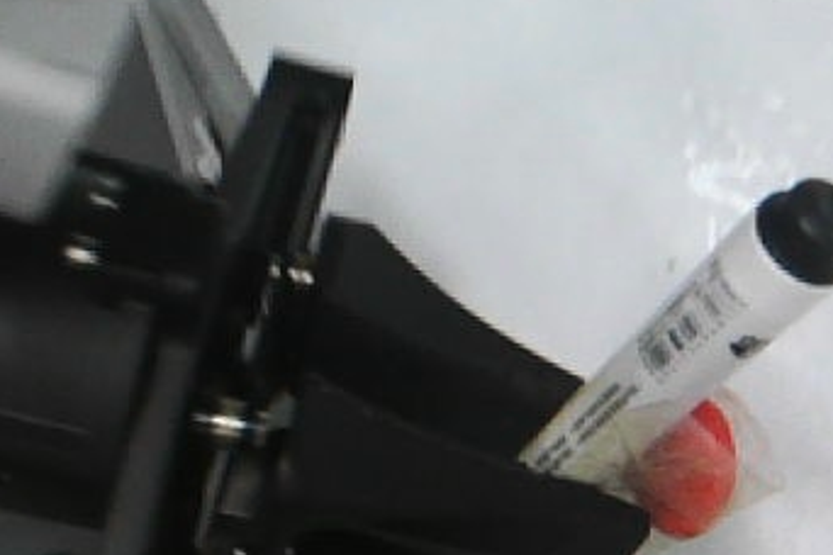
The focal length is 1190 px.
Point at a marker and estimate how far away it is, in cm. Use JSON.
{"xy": [795, 247], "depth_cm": 15.9}
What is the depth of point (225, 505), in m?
0.189
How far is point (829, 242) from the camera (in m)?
0.158
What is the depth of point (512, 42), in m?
0.351
